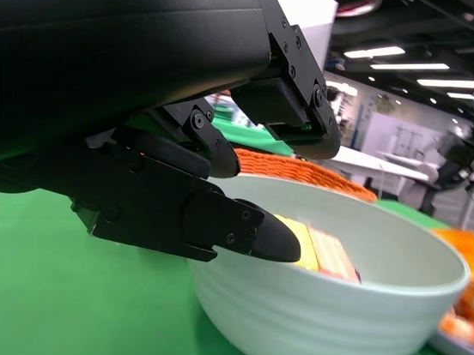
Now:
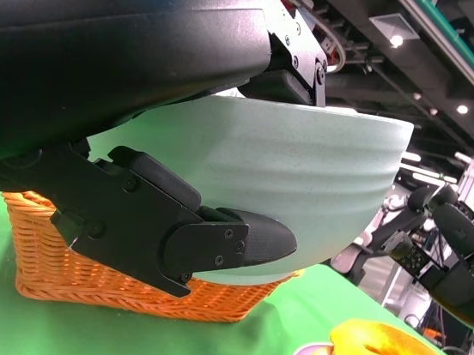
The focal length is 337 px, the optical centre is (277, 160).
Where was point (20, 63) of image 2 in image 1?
on the gripper
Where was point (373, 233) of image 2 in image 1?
[439, 170]
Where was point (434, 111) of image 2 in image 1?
out of view
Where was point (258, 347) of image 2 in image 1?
hidden
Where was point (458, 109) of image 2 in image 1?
out of view
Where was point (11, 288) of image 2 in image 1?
hidden
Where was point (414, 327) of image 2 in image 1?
out of view
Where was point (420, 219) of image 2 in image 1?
out of view
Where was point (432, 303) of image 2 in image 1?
out of view
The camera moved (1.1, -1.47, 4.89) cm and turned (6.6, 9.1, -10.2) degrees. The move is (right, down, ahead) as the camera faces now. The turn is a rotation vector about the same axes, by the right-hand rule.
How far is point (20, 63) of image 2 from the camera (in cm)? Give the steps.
Match in image 1: it moves with the camera, so can't triangulate
Depth by eye: about 4.3 cm
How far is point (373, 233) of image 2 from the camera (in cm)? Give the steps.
Match in image 1: (439, 170)
Lens distortion: small
Corrected for the turn = (439, 170) rotated by (-6.6, -9.1, 10.2) degrees = (372, 230)
Shift in y = 230 - 233 = -3 px, too small to triangulate
Depth by eye: about 206.4 cm
